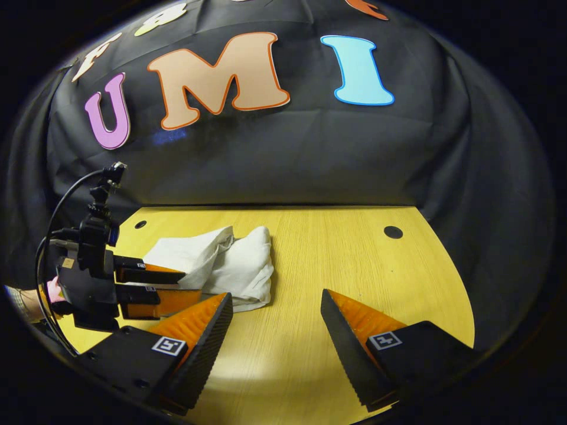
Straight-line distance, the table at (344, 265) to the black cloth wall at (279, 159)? 0.368 meters
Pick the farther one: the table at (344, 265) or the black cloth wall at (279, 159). The black cloth wall
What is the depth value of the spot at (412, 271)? 0.339 meters
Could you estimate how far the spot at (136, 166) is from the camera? 0.551 meters
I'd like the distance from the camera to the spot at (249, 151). 0.520 meters
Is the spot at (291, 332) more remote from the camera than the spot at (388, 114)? No
